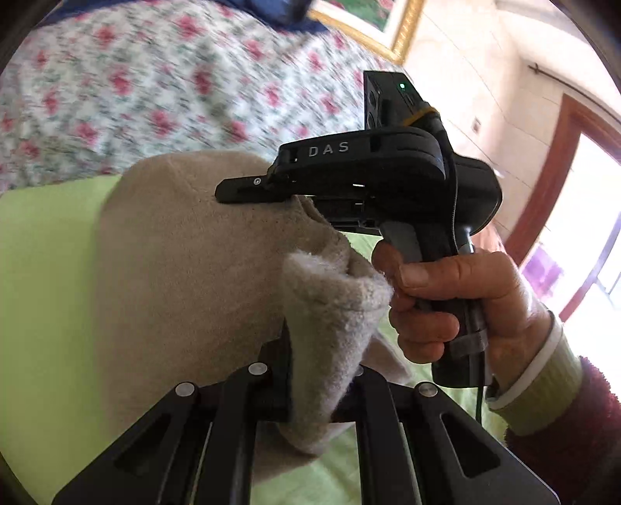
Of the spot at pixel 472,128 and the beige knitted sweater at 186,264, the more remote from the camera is the spot at pixel 472,128.
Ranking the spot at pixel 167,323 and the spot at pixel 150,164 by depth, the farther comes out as the spot at pixel 150,164.
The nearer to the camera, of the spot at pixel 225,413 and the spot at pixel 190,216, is the spot at pixel 225,413.
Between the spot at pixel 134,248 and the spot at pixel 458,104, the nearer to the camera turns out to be the spot at pixel 134,248.
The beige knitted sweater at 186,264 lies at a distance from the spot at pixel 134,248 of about 38 mm.
